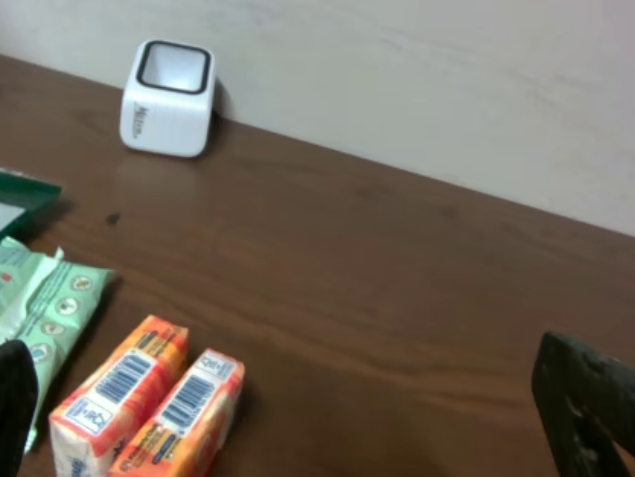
Relative to the gripper, how far over to the left or right is the green packet @ (28, 299) in millimetres? Answer in JSON. Use signs: + is right.
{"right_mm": -144}
Determine the axial distance between the fingertips and the green packet @ (28, 299). Answer in millimetres. Answer in JSON.
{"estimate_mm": 162}
